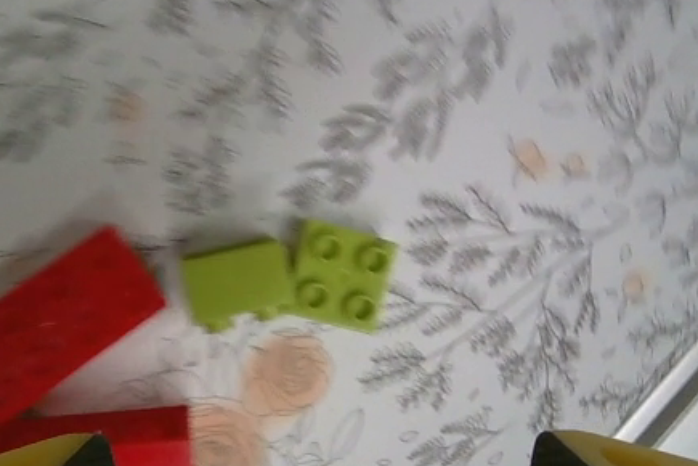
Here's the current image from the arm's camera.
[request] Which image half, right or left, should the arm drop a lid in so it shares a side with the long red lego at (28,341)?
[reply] Left
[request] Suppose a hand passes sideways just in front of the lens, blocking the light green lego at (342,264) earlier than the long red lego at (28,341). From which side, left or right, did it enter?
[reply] Right
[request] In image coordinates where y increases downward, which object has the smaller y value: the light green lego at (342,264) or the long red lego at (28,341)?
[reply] The light green lego
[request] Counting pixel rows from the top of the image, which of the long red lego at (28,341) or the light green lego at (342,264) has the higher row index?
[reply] The long red lego
